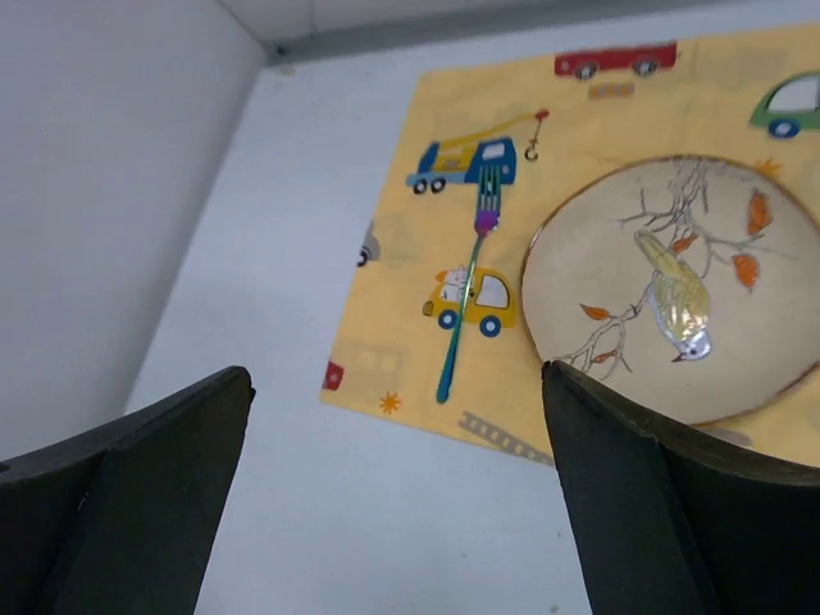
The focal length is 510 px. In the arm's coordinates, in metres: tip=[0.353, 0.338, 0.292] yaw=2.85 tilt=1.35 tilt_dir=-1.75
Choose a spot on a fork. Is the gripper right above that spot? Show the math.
Fork: at (463, 296)
Going straight down, the gripper lands at: (578, 478)
Error right in the image ≈ -0.073 m
Error up in the image ≈ 0.155 m
Image right, in the arm's axes = (cos(yaw), sin(yaw)) = (cos(2.85), sin(2.85)) = (-0.958, 0.287)
Image up, in the arm's axes = (-sin(yaw), cos(yaw)) = (-0.287, -0.958)
Move = error right × image right + error up × image up = -0.073 × (-0.958, 0.287) + 0.155 × (-0.287, -0.958) = (0.025, -0.169) m
New position = tip + move = (0.353, 0.338) + (0.025, -0.169) = (0.378, 0.169) m
Distance to move = √(0.025² + (-0.169)²) = 0.171 m
Lined up (within 0.02 m)? 0.171 ≥ 0.02, so no
